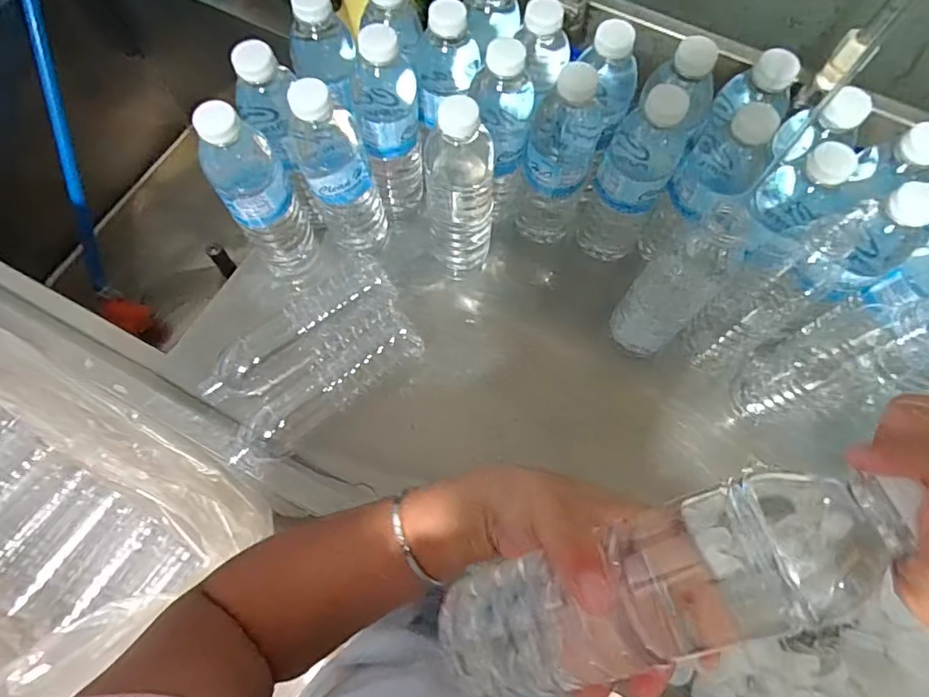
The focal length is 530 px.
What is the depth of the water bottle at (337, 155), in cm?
49.3
